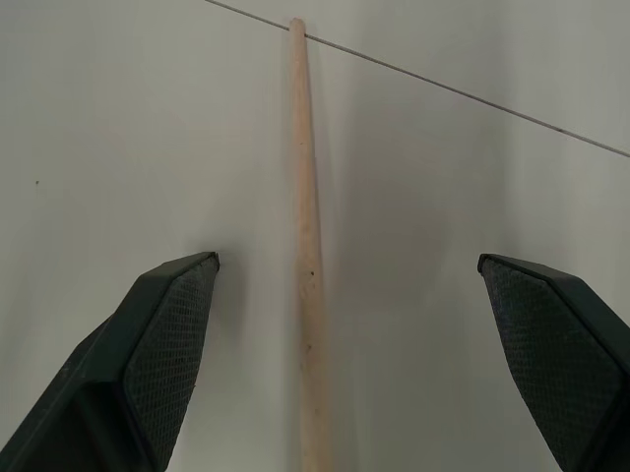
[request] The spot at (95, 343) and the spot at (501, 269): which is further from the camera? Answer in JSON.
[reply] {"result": "spot at (501, 269)"}
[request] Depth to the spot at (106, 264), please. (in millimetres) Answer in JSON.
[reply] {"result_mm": 100}
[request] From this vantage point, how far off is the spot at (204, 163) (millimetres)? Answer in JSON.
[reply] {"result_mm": 108}
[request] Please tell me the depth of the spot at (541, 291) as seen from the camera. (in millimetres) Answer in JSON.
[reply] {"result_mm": 74}
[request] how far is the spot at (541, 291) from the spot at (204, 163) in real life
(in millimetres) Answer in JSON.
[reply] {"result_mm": 88}
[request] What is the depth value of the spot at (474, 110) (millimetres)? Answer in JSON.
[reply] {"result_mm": 127}
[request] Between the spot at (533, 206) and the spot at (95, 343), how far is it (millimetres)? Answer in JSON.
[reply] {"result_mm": 122}
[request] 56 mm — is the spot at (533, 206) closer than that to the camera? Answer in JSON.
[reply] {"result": false}
